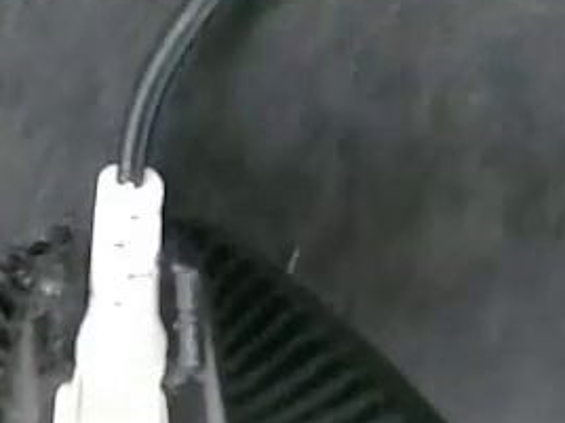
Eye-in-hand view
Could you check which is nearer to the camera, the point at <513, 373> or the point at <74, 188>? It looks like the point at <74, 188> is nearer.
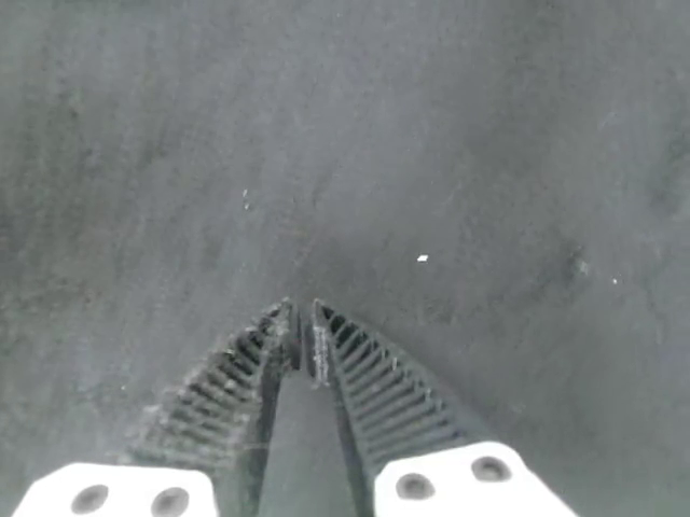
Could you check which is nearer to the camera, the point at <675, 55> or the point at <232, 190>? It looks like the point at <232, 190> is nearer.
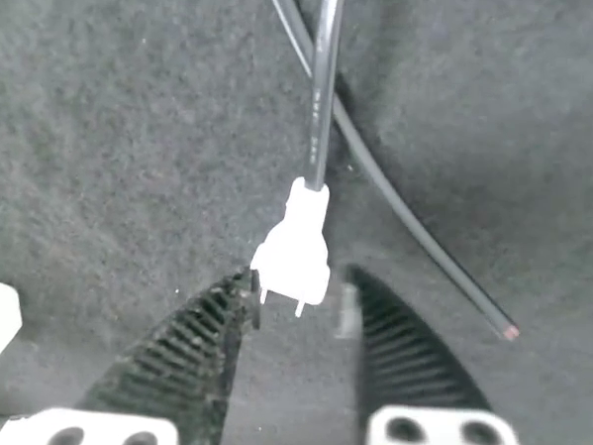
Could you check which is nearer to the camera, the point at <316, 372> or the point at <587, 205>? It looks like the point at <587, 205> is nearer.
